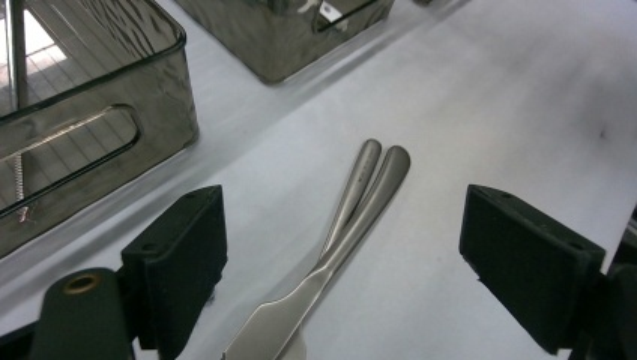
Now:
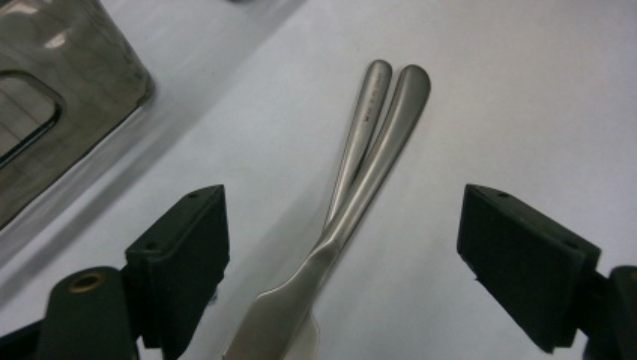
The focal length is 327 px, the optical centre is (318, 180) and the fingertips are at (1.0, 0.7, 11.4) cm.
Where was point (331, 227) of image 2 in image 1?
[325, 257]
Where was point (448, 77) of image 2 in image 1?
[424, 158]
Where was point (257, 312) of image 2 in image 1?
[257, 320]
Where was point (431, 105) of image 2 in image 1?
[410, 177]
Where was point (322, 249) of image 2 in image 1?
[317, 273]
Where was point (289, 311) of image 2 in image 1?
[285, 321]
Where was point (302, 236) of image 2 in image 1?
[300, 266]
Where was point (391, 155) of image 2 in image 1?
[377, 208]
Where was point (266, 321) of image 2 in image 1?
[264, 328]
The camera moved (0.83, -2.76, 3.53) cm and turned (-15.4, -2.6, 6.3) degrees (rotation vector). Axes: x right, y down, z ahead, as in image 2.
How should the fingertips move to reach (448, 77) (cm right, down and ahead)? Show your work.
Match in image 1: (424, 158)
Lens distortion: small
Corrected for the turn = (424, 158) rotated by (15.4, 2.6, -6.3) degrees = (440, 51)
Shift in y = 51 - 77 = -26 px
Pixels from centre = 51 - 180 = -129 px
Depth = (focal length * move down - pixels from centre * move ahead) / shift = (327 * (-2.76) - (-129) * 3.53) / (-26) = (-902.52 - (-455.37)) / (-26) = -447.15 / (-26) = 17.2 cm
Right of the camera = (x - centre x) * depth / focal length = (448 - 318) * 17.2 / 327 = 6.8 cm
Down from the camera = (y - centre y) * depth / focal length = (77 - 180) * 17.2 / 327 = -5.4 cm
Offset = (right, down, depth) - fingertips = (6.8, -5.4, 17.2) - (1.0, 0.7, 11.4) = (5.8, -6.1, 5.8) cm
Between the fingers? no
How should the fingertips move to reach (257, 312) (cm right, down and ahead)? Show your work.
Match in image 1: (257, 320)
Lens distortion: small
Corrected for the turn = (257, 320) rotated by (15.4, 2.6, -6.3) degrees = (286, 229)
Shift in y = 229 - 312 = -83 px
Pixels from centre = 229 - 180 = 49 px
Depth = (focal length * move down - pixels from centre * move ahead) / shift = (327 * (-2.76) - 49 * 3.53) / (-83) = (-902.52 - 172.97) / (-83) = -1075.49 / (-83) = 13.0 cm
Right of the camera = (x - centre x) * depth / focal length = (257 - 318) * 13.0 / 327 = -2.4 cm
Down from the camera = (y - centre y) * depth / focal length = (312 - 180) * 13.0 / 327 = 5.2 cm
Offset = (right, down, depth) - fingertips = (-2.4, 5.2, 13.0) - (1.0, 0.7, 11.4) = (-3.4, 4.5, 1.6) cm
Between the fingers? no
